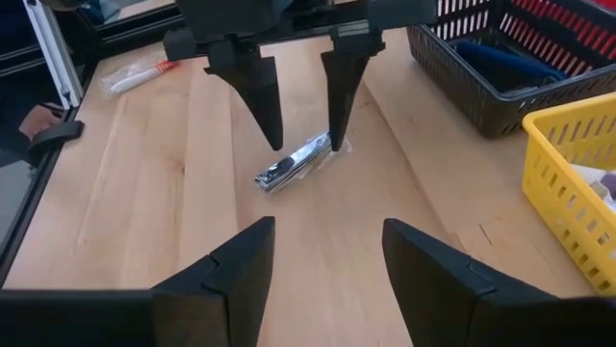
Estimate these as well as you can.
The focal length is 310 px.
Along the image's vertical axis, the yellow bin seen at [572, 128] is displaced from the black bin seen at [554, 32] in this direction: down.
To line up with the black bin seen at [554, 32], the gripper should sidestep right.
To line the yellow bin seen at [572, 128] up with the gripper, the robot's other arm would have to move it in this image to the left.
